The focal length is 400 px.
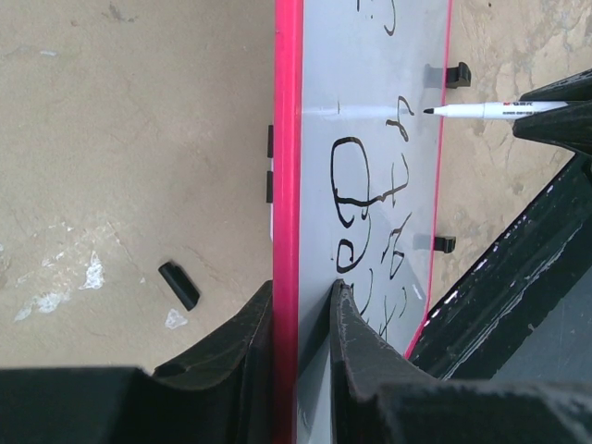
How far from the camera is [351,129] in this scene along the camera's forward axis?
0.147 m

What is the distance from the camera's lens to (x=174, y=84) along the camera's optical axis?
0.306 m

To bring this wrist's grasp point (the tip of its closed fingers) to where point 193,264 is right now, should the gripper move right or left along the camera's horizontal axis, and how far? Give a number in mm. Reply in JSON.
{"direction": "left", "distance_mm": 86}

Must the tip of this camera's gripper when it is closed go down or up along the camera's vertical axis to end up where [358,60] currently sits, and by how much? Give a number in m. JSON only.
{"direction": "up", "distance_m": 0.086}

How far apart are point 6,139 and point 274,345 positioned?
291 mm

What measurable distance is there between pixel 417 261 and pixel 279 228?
7.46 inches

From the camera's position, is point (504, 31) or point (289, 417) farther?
point (504, 31)

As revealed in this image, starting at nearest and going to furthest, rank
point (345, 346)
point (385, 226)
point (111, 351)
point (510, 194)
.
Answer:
point (345, 346)
point (385, 226)
point (111, 351)
point (510, 194)

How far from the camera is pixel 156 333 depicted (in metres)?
0.331

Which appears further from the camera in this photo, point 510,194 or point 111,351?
point 510,194

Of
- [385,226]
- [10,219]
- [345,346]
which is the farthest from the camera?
[10,219]

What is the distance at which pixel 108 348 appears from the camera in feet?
1.065

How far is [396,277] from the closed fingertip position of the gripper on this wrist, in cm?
9.6

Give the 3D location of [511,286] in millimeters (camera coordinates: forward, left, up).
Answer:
(409, -233, -69)

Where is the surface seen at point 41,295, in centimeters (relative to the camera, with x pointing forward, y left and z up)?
(30.7, 18.9, -5.5)

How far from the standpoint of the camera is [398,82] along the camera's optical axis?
0.198 m

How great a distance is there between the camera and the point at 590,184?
0.415 meters

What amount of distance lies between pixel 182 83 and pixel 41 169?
118 mm

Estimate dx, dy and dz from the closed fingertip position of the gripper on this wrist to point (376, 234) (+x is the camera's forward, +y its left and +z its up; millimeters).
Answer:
(38, -35, 20)

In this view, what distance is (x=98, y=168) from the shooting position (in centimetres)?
30.3

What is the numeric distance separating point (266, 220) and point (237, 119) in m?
0.085

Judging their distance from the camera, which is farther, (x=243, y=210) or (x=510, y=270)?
(x=510, y=270)

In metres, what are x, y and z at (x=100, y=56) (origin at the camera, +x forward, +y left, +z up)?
(0.292, 0.138, 0.117)

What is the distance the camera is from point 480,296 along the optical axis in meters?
0.403

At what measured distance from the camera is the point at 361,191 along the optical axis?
0.162 metres

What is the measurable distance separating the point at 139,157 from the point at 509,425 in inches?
12.41

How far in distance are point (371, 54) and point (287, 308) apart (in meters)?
0.109
